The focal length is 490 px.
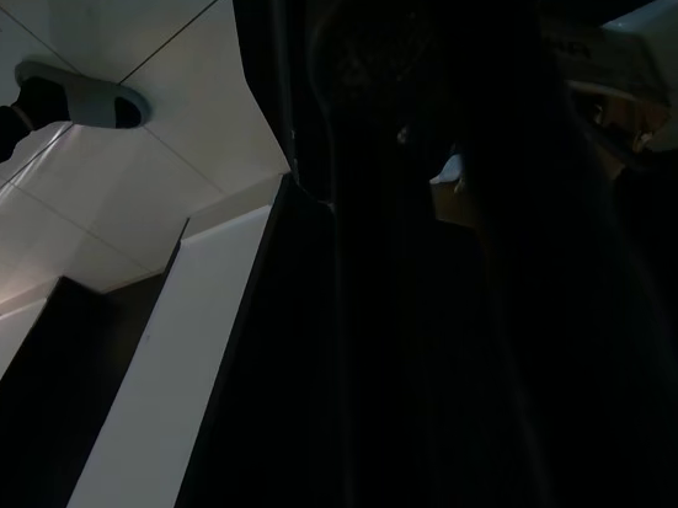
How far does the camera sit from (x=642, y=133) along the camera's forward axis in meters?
0.662

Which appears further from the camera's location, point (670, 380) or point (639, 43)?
point (639, 43)

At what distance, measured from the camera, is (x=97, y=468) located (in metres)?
0.877

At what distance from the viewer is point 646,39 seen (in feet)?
2.334

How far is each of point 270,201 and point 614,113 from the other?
628 millimetres

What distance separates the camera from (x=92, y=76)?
2.991 ft

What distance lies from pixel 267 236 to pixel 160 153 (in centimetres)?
33.6

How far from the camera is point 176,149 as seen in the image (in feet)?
3.400

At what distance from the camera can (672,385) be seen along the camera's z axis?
0.046 m

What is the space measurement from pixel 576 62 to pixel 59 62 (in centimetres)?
88.0

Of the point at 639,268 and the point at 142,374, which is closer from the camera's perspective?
the point at 639,268

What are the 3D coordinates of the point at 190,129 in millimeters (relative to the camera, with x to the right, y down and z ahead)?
(-304, -254, 981)

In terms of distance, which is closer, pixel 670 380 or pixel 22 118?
pixel 670 380

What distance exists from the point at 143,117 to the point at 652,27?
2.873 ft

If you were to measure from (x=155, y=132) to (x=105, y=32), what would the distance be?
0.729ft

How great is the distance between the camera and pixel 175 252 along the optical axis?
1176mm

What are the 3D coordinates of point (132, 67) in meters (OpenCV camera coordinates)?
(-0.381, -0.345, 0.876)

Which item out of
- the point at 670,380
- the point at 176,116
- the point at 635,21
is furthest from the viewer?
the point at 176,116

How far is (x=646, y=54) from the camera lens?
28.06 inches

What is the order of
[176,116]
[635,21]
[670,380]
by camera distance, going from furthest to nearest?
[176,116] > [635,21] > [670,380]

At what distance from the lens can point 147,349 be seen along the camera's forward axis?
0.998 m

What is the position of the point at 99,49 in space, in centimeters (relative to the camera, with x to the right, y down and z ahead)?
(-43.4, -37.0, 85.7)

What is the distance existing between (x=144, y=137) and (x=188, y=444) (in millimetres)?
636
